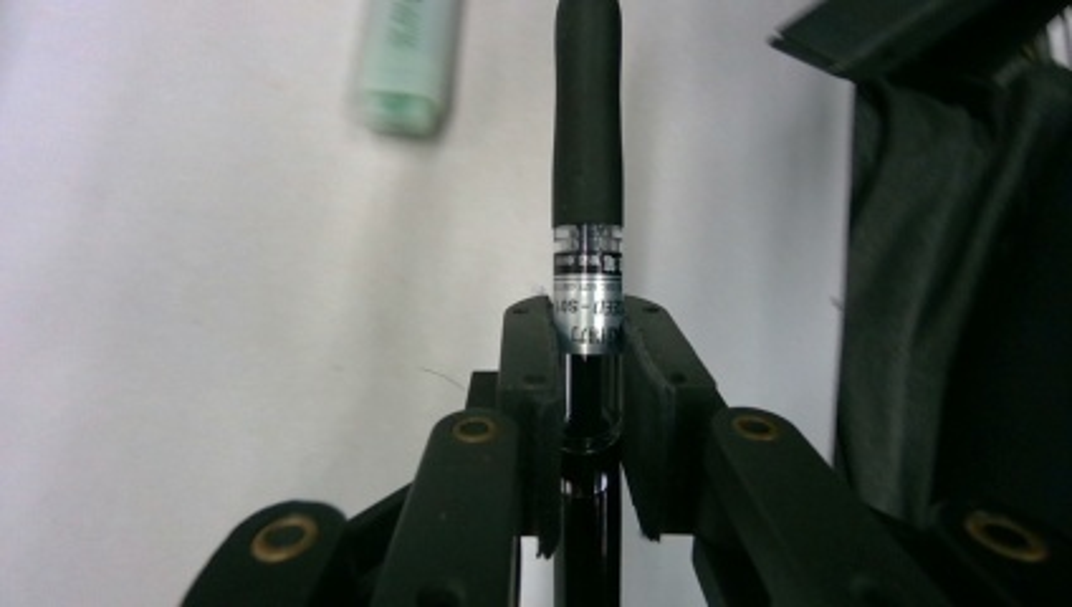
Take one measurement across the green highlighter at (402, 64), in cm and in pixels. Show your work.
Actual size: about 2.6 cm
Endpoints: (362, 59), (450, 70)
Size in pixels = sqrt((450 - 362)^2 + (70 - 59)^2) = 89 px
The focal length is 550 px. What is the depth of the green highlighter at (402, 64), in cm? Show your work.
Distance = focal length * actual size / size in pixels = 550 * 2.6 / 89 = 16.1 cm
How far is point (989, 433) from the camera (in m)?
0.224
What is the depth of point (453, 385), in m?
0.154
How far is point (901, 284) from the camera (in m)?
0.251
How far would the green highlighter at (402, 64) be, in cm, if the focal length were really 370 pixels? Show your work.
Distance = focal length * actual size / size in pixels = 370 * 2.6 / 89 = 10.8 cm
